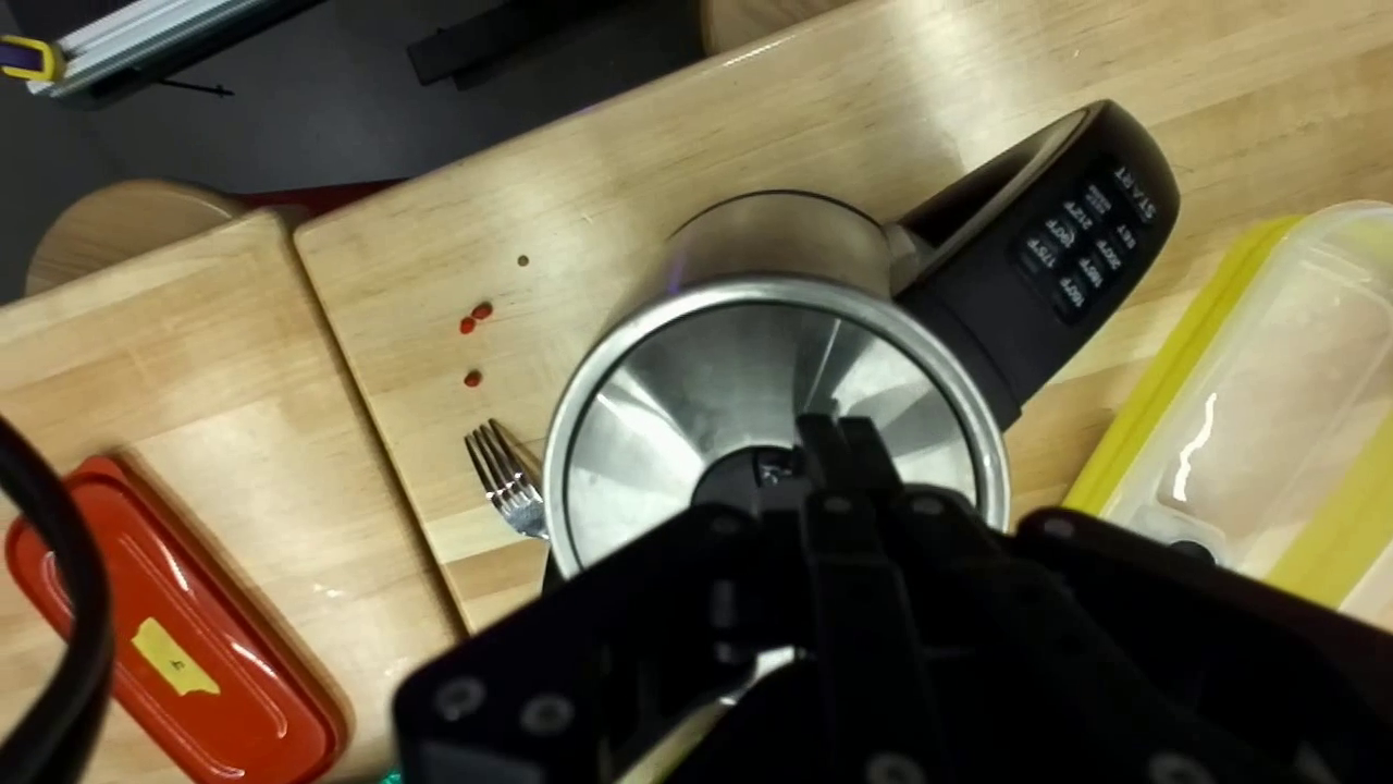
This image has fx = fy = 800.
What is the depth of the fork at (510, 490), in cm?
44.4
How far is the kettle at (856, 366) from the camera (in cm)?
20.0
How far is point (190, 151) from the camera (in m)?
1.439
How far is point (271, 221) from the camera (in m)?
0.425
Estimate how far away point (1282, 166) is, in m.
0.364
